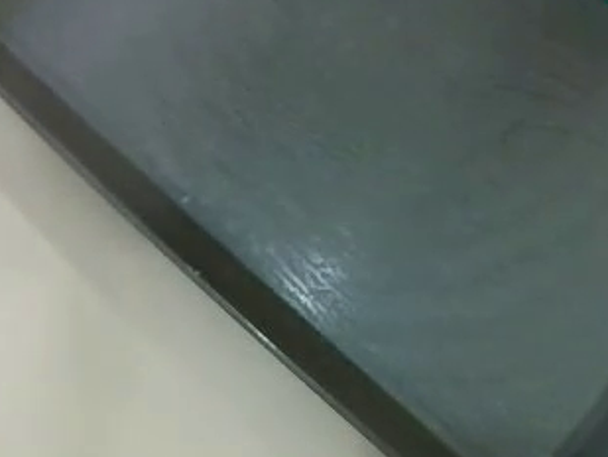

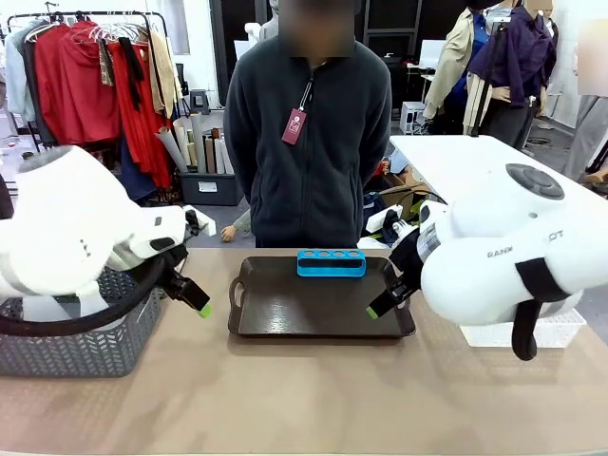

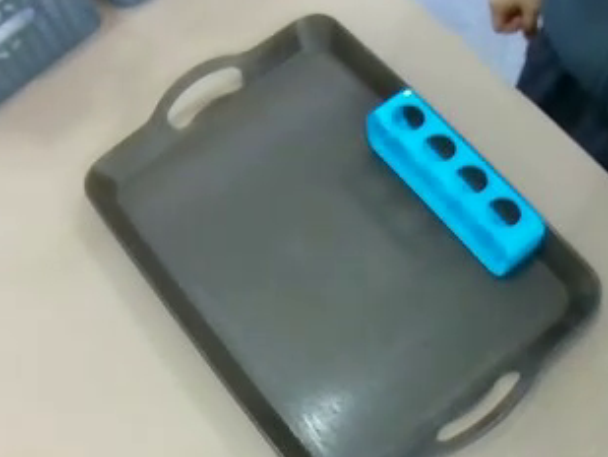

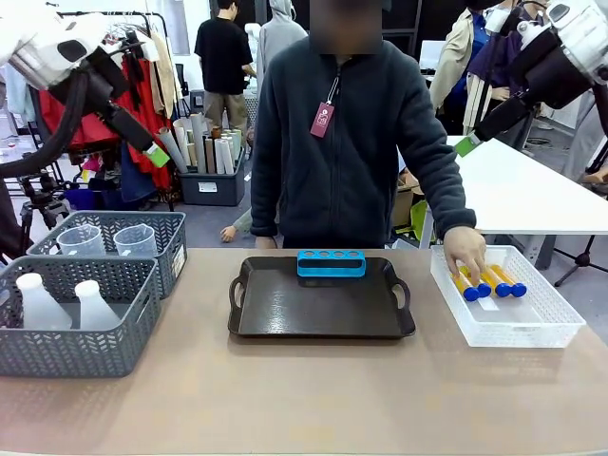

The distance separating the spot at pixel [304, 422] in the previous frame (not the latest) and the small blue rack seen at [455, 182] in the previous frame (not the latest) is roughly 8.8 inches.
